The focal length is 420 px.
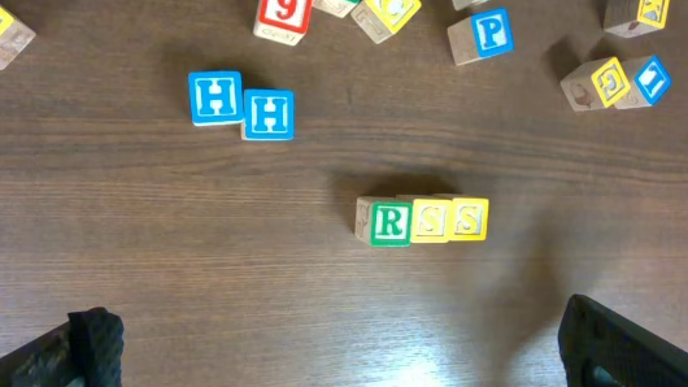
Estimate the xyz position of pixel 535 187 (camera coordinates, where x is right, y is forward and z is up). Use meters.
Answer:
(0.162, 0.363, 0.005)

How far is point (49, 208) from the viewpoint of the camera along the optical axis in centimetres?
25.2

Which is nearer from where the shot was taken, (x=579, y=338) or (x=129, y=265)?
(x=579, y=338)

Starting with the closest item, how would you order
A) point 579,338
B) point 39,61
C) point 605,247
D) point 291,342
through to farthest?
1. point 579,338
2. point 39,61
3. point 291,342
4. point 605,247

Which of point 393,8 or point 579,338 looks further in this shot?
point 393,8

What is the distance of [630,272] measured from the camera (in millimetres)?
406

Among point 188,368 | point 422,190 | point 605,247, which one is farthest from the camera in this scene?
point 605,247

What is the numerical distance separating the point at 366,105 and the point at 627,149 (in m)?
0.257

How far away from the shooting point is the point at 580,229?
38.3cm

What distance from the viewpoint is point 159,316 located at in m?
0.278

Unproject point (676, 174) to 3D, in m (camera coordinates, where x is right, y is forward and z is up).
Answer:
(0.320, 0.414, 0.018)

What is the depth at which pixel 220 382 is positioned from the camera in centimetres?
29.6

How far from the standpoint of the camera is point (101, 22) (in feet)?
0.822

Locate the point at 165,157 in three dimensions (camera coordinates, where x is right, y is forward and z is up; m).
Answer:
(-0.117, 0.270, 0.023)

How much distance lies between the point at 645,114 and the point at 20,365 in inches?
18.77

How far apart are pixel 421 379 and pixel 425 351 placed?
0.078 feet

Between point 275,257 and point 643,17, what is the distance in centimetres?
34.8

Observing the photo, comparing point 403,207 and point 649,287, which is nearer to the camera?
point 403,207

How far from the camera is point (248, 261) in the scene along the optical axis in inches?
11.57

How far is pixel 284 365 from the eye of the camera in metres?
0.309

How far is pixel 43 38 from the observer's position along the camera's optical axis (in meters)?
0.242

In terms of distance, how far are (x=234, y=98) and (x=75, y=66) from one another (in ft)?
0.329

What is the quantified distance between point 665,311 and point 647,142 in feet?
0.552
